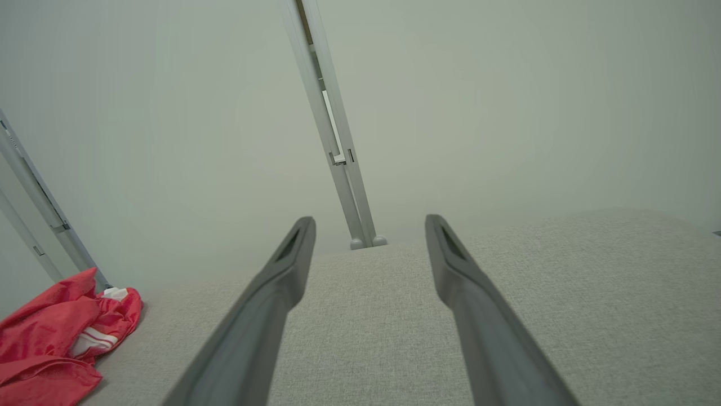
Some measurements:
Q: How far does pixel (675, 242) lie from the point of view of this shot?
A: Approximately 32.4 cm.
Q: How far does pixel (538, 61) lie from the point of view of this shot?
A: Approximately 59.4 cm.
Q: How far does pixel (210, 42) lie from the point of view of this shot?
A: Approximately 67.1 cm.
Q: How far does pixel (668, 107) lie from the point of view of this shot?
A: Approximately 58.8 cm.
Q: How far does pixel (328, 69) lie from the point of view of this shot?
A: Approximately 65.8 cm.
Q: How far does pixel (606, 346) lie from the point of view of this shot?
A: Approximately 22.9 cm.
